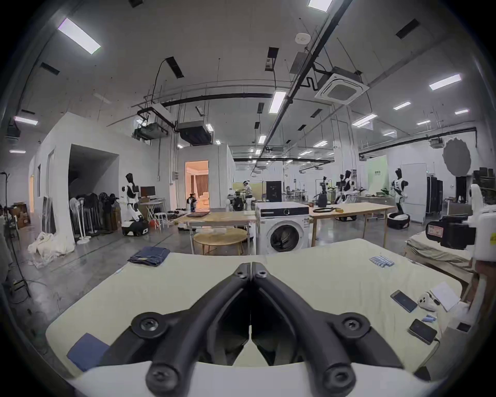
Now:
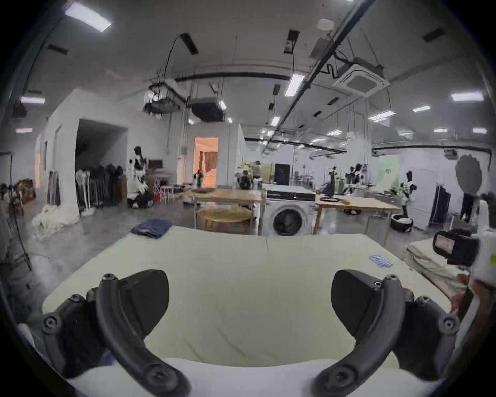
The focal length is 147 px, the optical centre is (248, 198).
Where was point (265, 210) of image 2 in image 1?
[261, 229]
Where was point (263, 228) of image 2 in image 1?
[260, 247]
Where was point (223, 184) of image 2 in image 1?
[216, 207]
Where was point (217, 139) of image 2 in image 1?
[206, 162]
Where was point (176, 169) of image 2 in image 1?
[169, 195]
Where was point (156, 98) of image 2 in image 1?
[144, 124]
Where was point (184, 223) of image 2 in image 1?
[181, 249]
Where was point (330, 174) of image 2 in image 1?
[321, 184]
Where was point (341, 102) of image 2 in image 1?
[324, 113]
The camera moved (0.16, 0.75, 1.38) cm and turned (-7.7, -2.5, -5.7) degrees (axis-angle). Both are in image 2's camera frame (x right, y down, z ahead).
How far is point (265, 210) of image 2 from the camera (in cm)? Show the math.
Same point in image 1: (261, 229)
Lens distortion: small
Corrected for the turn = (261, 229) rotated by (7.7, 2.5, 5.7) degrees = (265, 210)
Shift in x = 265 - 265 = 0 px, too small to triangulate
Depth by eye ~ 161.7 cm
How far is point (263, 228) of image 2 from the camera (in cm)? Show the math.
Same point in image 1: (260, 247)
Lens distortion: small
Corrected for the turn = (260, 247) rotated by (7.7, 2.5, 5.7) degrees = (262, 227)
Shift in x = 262 - 263 = -1 px, too small to triangulate
Depth by eye ~ 167.4 cm
